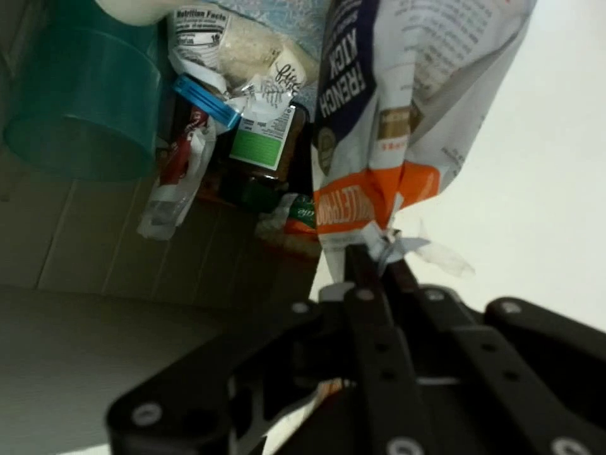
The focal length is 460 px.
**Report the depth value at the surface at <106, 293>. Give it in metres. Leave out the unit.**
0.546

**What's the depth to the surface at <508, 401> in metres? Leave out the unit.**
0.081

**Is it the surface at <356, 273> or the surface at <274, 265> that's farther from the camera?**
surface at <274, 265>

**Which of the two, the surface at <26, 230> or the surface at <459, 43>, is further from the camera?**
surface at <26, 230>

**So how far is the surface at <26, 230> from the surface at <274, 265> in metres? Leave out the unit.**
0.459

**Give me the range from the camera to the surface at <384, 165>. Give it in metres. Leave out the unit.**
0.155

